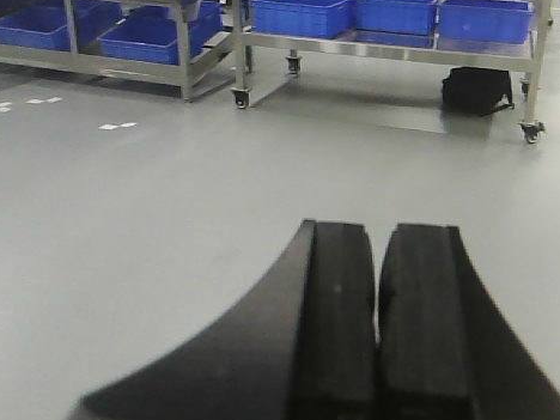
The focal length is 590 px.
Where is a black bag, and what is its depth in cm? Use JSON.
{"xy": [475, 90], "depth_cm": 293.6}
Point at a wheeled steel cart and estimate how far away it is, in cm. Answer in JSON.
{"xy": [388, 49], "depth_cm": 263.9}
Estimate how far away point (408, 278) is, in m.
0.09
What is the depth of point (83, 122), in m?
2.62
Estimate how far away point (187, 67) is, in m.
2.87
